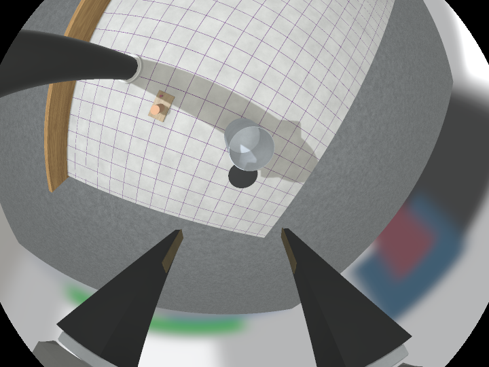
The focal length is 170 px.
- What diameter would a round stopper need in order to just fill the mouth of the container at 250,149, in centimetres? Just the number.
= 11
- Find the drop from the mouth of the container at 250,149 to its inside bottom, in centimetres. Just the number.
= 13
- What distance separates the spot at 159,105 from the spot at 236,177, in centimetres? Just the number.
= 33
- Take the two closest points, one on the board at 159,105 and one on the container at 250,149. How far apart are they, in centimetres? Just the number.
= 18
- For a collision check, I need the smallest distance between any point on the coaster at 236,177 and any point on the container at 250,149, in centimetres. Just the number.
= 3
